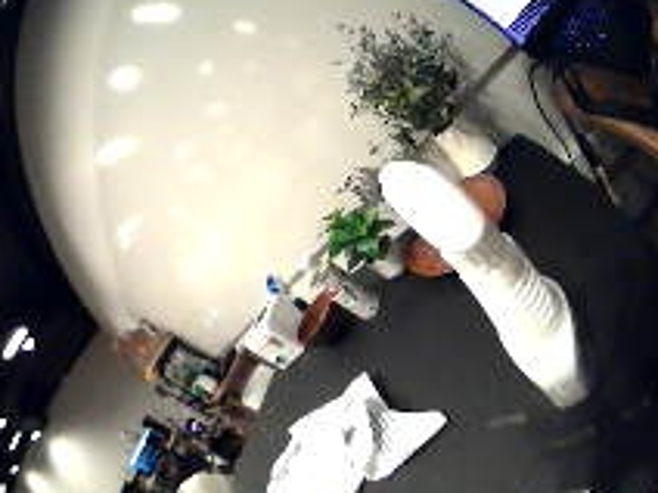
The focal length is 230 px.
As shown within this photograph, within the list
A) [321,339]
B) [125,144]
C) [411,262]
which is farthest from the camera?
[125,144]

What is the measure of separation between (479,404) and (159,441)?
18.095 feet

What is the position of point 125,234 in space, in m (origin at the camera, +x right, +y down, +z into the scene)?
(-1.317, -0.090, 1.202)

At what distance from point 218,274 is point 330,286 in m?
0.91

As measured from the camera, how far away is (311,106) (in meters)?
0.62

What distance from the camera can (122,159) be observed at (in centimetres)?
85.7

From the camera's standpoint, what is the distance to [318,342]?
62.3cm

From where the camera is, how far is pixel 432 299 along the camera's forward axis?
44.3 centimetres

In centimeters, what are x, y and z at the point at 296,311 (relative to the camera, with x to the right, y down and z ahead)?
(-13.2, 26.7, 93.4)

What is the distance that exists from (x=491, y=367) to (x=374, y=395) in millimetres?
213

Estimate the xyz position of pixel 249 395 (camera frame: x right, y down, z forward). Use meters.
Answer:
(-0.465, 0.897, 1.208)

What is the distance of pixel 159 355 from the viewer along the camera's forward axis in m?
1.84

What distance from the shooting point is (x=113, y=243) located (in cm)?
130.9

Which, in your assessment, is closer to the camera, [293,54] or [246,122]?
[293,54]

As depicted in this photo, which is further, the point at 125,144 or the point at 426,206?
the point at 125,144

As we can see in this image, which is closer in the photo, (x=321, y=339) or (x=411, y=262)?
(x=411, y=262)

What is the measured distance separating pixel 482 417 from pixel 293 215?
2.645ft

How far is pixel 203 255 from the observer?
1160 mm

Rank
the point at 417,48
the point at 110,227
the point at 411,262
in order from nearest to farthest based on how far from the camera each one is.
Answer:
the point at 417,48, the point at 411,262, the point at 110,227

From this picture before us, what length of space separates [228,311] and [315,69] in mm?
1437

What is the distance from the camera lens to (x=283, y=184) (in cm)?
80.1

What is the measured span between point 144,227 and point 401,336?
143.0 centimetres

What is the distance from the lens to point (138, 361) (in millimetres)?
1739
